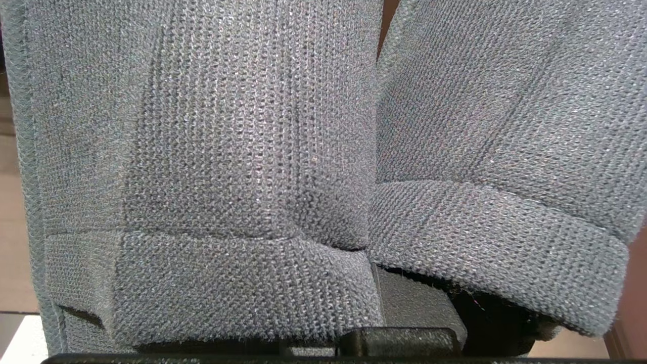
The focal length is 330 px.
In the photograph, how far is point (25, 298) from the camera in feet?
2.18
